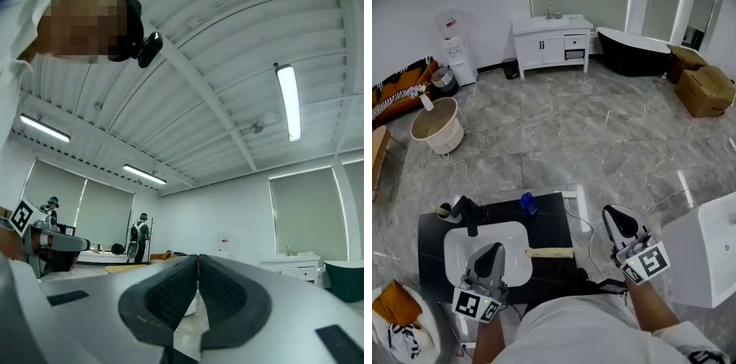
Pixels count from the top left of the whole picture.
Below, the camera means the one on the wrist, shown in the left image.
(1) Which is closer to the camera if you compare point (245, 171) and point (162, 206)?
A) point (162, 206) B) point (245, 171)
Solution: B
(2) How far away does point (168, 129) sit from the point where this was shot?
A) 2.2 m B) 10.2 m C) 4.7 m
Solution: A
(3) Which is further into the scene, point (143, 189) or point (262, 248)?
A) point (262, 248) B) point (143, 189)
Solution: B
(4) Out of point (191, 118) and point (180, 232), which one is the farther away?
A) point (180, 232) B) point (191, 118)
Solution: A
